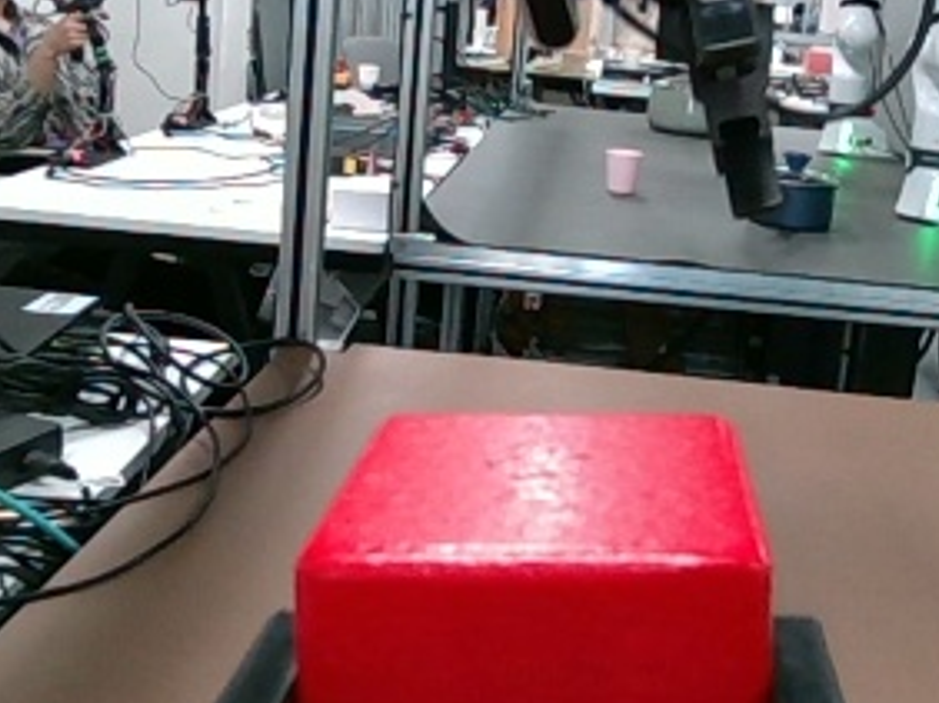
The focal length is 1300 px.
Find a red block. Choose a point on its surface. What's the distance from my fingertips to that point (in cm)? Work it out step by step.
Where the fingertips would meet: at (542, 682), depth ≈ 16.4 cm
Red block: at (534, 654), depth ≈ 13.6 cm
Ahead = object depth − fingertip depth = 13.6 − 16.4 = -2.8 cm
Right of the fingertips ≈ 0.1 cm
Down from the fingertips ≈ -1.4 cm
Total distance = √(ahead² + right² + down²) = √((-2.8)² + 0.1² + (-1.4)²) = 3.1 cm
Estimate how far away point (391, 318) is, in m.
2.112
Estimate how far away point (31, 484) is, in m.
1.009
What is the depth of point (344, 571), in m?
0.136
